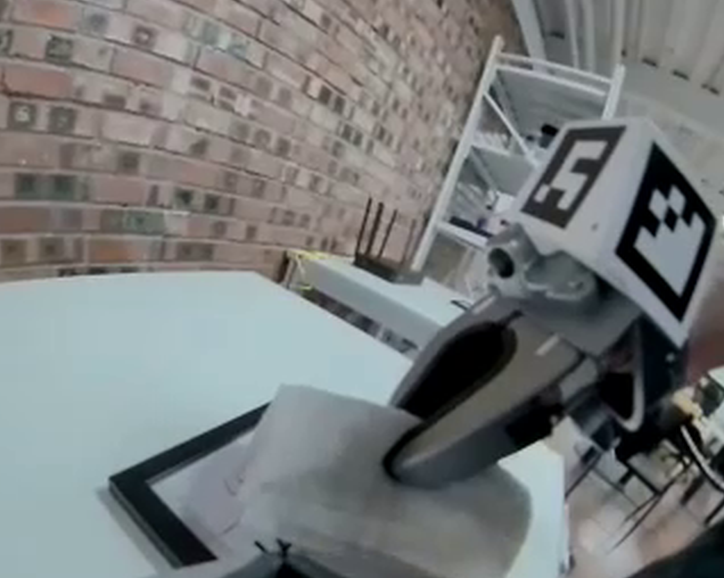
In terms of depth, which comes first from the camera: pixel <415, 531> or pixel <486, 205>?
pixel <415, 531>
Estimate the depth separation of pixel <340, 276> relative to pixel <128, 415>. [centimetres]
82.1 cm
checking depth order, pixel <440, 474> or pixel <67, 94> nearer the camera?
pixel <440, 474>
